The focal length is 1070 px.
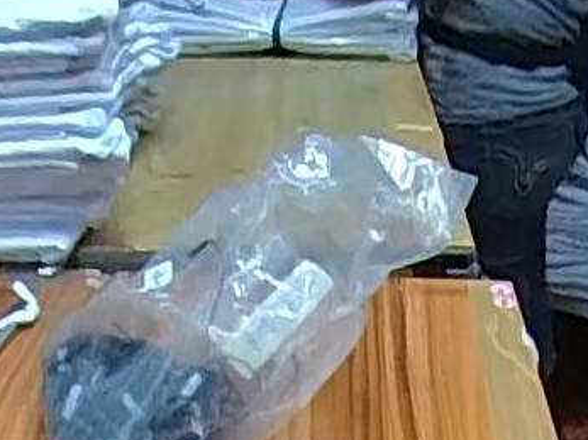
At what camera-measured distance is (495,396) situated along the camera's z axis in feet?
2.096

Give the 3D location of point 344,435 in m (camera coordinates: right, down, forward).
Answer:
(0.029, 0.122, 0.601)

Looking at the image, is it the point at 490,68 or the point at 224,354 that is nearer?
the point at 224,354

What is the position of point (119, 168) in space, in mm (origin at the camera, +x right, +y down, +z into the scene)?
(-121, -36, 741)

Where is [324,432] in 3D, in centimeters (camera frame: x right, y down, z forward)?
(1.7, 12.1, 60.7)

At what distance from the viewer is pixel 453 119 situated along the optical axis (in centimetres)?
127.8

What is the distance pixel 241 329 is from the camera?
1.955ft

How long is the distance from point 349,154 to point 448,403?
6.62 inches

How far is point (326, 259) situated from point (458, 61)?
2.297 feet

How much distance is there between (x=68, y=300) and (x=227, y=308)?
0.209m

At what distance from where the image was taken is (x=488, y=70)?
125.9 cm

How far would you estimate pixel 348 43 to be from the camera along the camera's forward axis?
1230 millimetres

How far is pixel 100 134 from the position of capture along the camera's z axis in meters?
0.726

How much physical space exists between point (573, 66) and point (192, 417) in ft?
3.019

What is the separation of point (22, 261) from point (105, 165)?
0.097 m

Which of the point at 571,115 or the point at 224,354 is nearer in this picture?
the point at 224,354

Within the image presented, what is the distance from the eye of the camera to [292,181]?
0.543 m

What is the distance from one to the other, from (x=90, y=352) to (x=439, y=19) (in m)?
0.786

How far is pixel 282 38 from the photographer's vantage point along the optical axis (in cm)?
126.8

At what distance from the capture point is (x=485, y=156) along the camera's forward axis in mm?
1287
